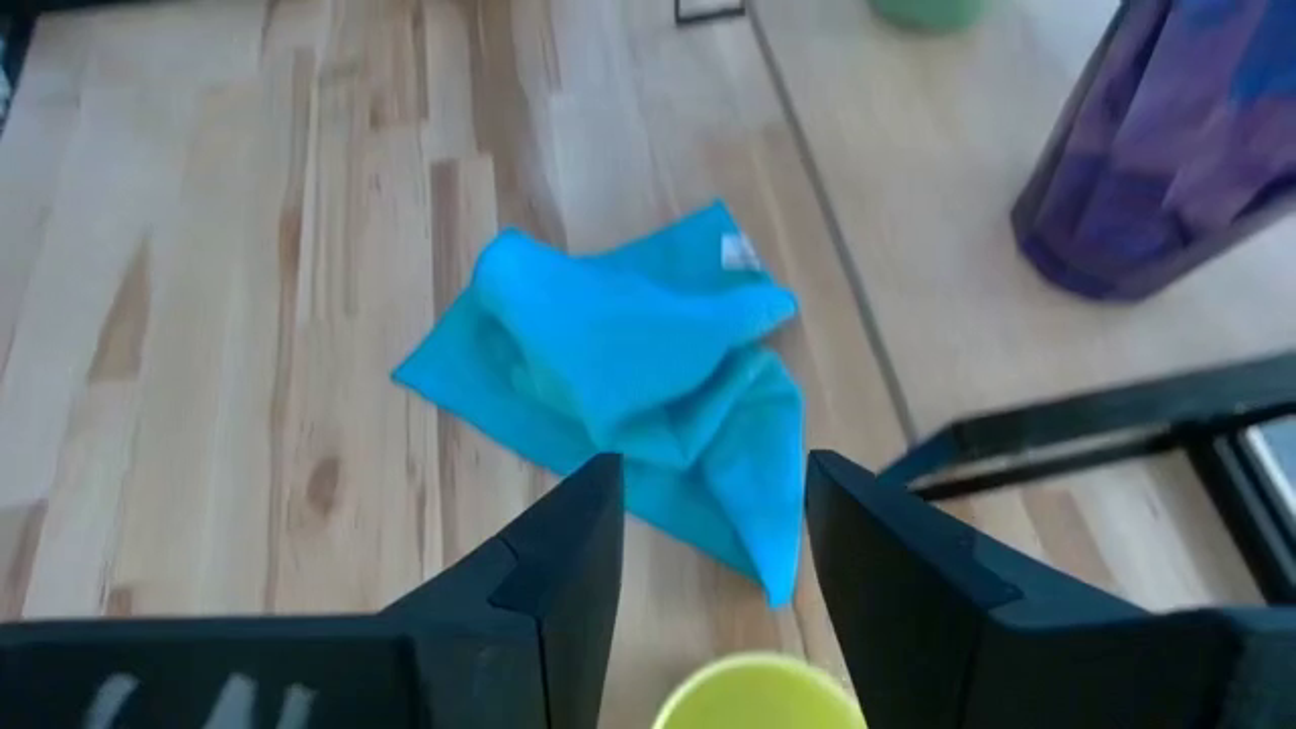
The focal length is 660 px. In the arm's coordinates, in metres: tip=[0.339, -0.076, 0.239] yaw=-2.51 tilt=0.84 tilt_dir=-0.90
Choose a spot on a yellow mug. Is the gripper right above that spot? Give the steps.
Yellow mug: pixel (758, 689)
Going straight down, the gripper lands at: (700, 631)
Gap right in the picture: about 0.020 m
Gap up in the picture: about -0.028 m
Picture right, in the arm's axes = (cos(yaw), sin(yaw)) = (cos(-2.51), sin(-2.51)) = (-0.807, -0.590)
Picture up, in the arm's axes = (-sin(yaw), cos(yaw)) = (0.590, -0.807)
Move = gap right * picture right + gap up * picture up = 0.020 * (-0.807, -0.590) + (-0.028) * (0.590, -0.807) = (-0.033, 0.011) m
New position = tip + move = (0.339, -0.076) + (-0.033, 0.011) = (0.306, -0.065) m
Distance to move = sqrt((-0.033)^2 + 0.011^2) = 0.035 m
Lined up (within 0.02 m)? 0.035 >= 0.02, so no
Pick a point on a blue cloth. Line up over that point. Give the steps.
Blue cloth: pixel (592, 353)
Going straight down, the gripper lands at: (700, 631)
Gap right in the picture: about -0.053 m
Gap up in the picture: about 0.126 m
Picture right, in the arm's axes = (cos(yaw), sin(yaw)) = (cos(-2.51), sin(-2.51)) = (-0.807, -0.590)
Picture up, in the arm's axes = (-sin(yaw), cos(yaw)) = (0.590, -0.807)
Move = gap right * picture right + gap up * picture up = -0.053 * (-0.807, -0.590) + 0.126 * (0.590, -0.807) = (0.117, -0.070) m
New position = tip + move = (0.339, -0.076) + (0.117, -0.070) = (0.456, -0.146) m
Distance to move = sqrt(0.117^2 + (-0.070)^2) = 0.136 m
Already lined up (within 0.02 m)? 0.136 >= 0.02, so no
